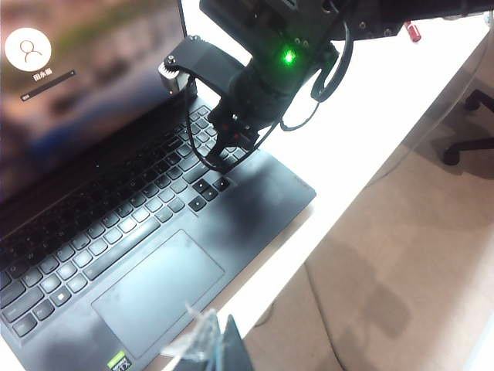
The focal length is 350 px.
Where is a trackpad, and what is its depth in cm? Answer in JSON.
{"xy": [144, 303], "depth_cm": 36.9}
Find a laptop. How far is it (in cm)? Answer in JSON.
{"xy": [122, 232], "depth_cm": 40.7}
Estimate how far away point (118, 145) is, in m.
0.464
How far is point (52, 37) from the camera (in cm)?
33.3
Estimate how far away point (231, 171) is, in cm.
46.3
